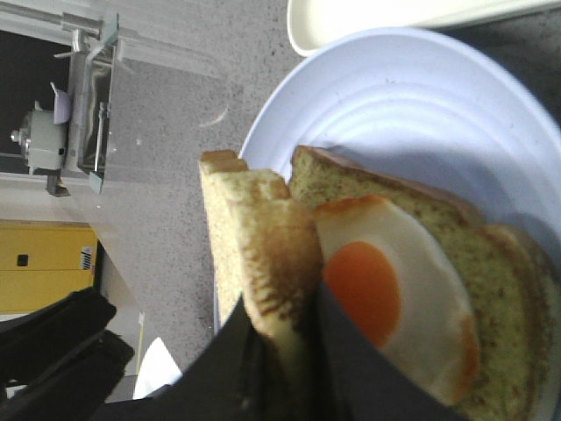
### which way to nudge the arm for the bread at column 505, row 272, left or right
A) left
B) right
B) right

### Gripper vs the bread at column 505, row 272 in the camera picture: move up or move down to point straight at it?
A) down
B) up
B) up

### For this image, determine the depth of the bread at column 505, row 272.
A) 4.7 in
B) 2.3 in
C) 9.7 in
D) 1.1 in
A) 4.7 in

